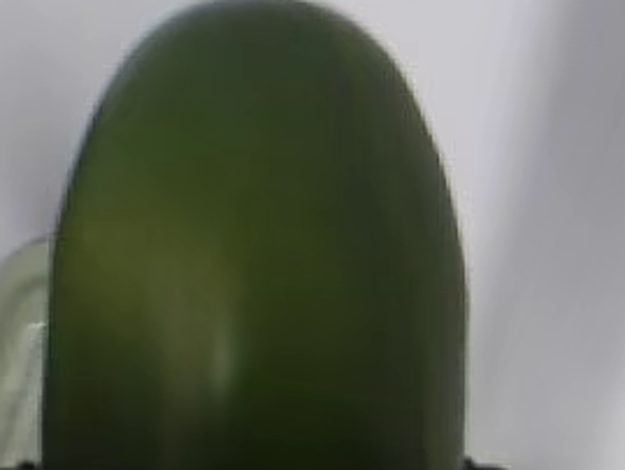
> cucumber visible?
yes
